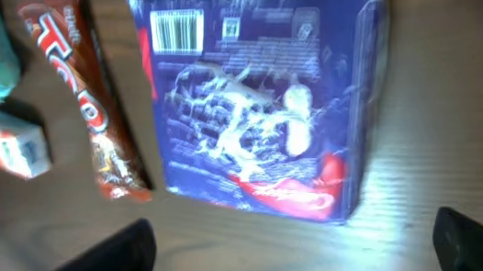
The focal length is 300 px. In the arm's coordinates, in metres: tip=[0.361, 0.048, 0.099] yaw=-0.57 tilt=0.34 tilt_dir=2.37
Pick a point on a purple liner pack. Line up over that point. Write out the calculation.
Purple liner pack: pixel (259, 49)
Where the gripper would land: (328, 156)
Gap right in the image ≈ -0.034 m
Gap up in the image ≈ 0.053 m
Image right, in the arm's axes = (cos(yaw), sin(yaw)) = (cos(-0.57), sin(-0.57)) = (0.842, -0.540)
Image up, in the arm's axes = (-sin(yaw), cos(yaw)) = (0.540, 0.842)
Move = gap right · image right + gap up · image up = -0.034 · (0.842, -0.540) + 0.053 · (0.540, 0.842) = (0.000, 0.063) m
New position = tip + move = (0.361, 0.048) + (0.000, 0.063) = (0.361, 0.111) m
Length of the move = √(0.000² + 0.063²) = 0.063 m
Lined up already (within 0.02 m)? 0.063 ≥ 0.02, so no
